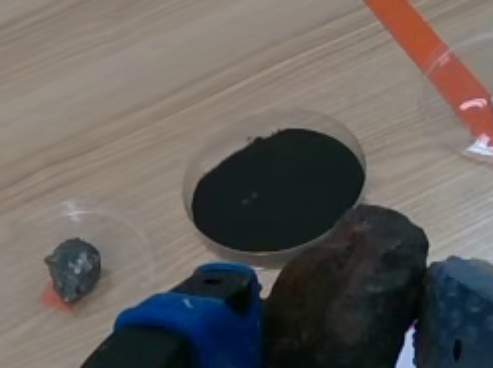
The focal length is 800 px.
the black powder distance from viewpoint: 0.38 metres
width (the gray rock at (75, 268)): 0.03 metres
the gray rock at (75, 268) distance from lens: 0.36 metres
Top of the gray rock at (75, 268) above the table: 0.02 metres
